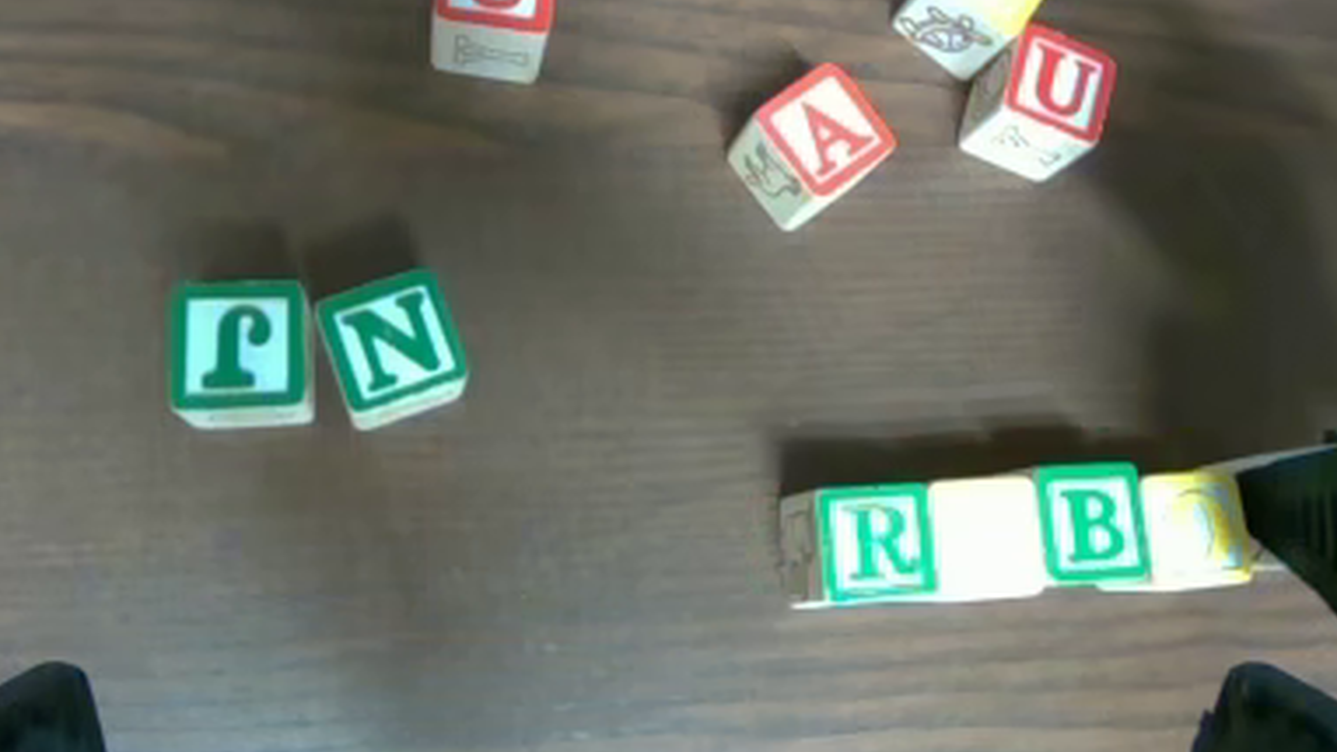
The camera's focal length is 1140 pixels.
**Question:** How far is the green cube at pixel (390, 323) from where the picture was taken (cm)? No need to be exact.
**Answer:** 27cm.

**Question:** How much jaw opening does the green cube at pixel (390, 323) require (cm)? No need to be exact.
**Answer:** 3cm.

